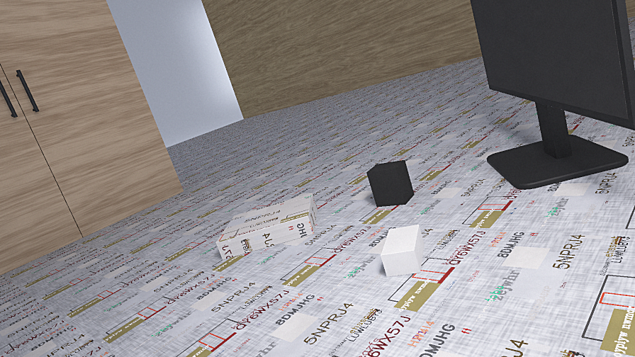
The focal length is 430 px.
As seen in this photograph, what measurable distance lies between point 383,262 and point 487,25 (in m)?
0.608

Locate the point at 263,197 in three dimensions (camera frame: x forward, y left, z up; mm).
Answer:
(1175, 149, -54)

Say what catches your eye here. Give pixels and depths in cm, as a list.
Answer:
- box (268, 227): 78.5 cm
- monitor (561, 74): 59.9 cm

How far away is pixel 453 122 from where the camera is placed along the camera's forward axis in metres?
1.348

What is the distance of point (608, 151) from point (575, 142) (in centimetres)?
9.8

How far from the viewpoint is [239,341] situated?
0.516 m

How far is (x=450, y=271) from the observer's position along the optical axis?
20.44 inches

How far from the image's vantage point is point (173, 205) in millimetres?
1486

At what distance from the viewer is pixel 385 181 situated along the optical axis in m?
0.788

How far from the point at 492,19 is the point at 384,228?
48.3 centimetres

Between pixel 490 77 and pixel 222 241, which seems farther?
pixel 490 77

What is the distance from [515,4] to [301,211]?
0.509m

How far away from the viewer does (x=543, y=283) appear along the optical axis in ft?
1.449

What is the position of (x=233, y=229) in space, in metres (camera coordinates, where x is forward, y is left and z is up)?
(0.837, 0.164, -0.101)

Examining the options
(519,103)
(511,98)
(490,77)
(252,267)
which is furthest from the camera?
(511,98)

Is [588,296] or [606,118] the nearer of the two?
[588,296]

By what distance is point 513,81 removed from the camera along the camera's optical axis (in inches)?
32.40

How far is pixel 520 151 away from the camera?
32.84 inches
